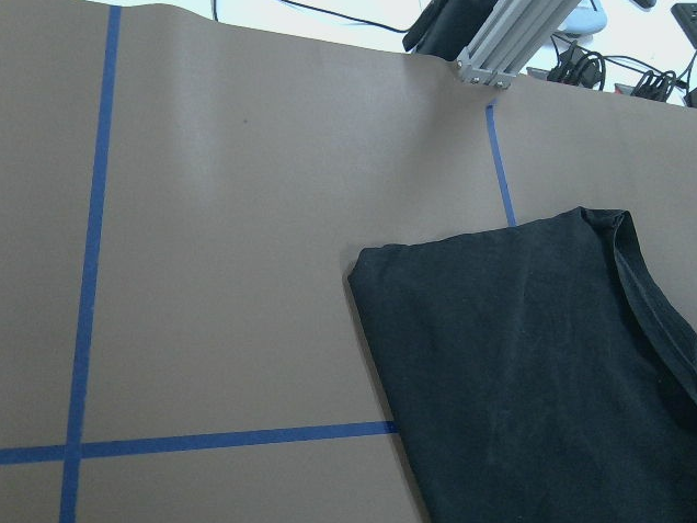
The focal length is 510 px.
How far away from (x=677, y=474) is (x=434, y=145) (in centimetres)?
39.5

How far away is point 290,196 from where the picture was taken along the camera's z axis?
0.47 meters

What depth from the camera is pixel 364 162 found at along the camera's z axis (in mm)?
508

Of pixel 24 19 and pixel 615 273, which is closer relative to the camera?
pixel 24 19

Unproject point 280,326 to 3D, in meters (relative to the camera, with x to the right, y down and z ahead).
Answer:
(-0.056, 0.053, 0.419)

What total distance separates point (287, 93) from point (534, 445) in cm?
40.0

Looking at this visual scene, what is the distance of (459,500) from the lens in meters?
0.40

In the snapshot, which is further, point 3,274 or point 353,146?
point 353,146

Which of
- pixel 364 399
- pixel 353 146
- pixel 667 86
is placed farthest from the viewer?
pixel 667 86

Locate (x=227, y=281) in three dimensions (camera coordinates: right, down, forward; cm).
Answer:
(-9.9, 1.6, 41.9)

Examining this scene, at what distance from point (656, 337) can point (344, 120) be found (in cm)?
39.2

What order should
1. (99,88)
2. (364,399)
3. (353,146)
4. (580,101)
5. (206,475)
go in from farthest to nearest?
(580,101) → (353,146) → (99,88) → (364,399) → (206,475)

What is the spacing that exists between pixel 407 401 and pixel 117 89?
370 mm

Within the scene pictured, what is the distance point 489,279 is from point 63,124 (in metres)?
0.40

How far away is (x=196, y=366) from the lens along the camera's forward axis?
1.269ft

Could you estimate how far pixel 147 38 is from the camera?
1.579 feet

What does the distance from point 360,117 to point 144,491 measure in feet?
1.27

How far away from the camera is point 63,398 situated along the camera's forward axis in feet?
1.15

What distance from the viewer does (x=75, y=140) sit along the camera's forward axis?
0.42m

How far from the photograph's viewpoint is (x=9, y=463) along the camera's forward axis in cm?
32.8

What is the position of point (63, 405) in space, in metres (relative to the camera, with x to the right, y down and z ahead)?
(-0.196, 0.099, 0.350)

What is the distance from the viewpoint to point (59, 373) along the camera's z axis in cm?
35.6

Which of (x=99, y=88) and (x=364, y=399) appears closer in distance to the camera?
(x=364, y=399)
